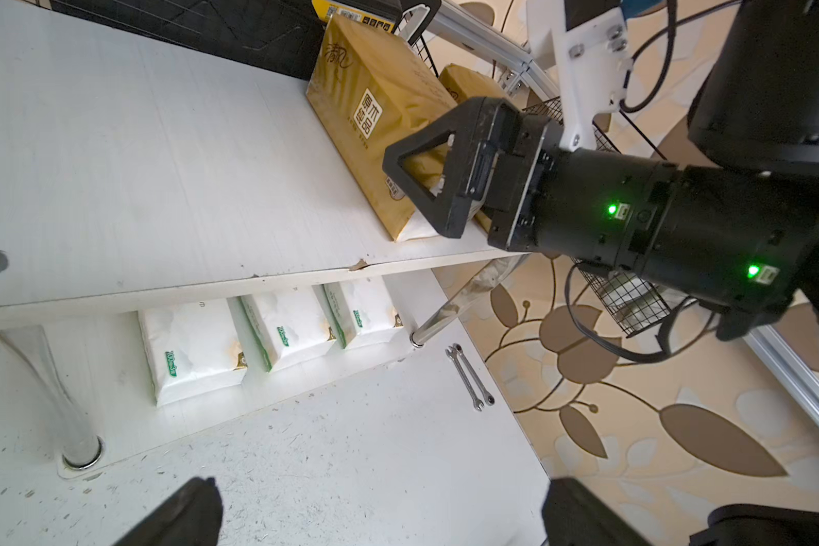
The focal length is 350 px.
Splitting the photo down the middle, which half would be safe to throw away if the white tissue pack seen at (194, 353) is needed, right or left? right
Suppose the planner mirrors the frame horizontally. Which side, right or left, holds the white tissue pack? right
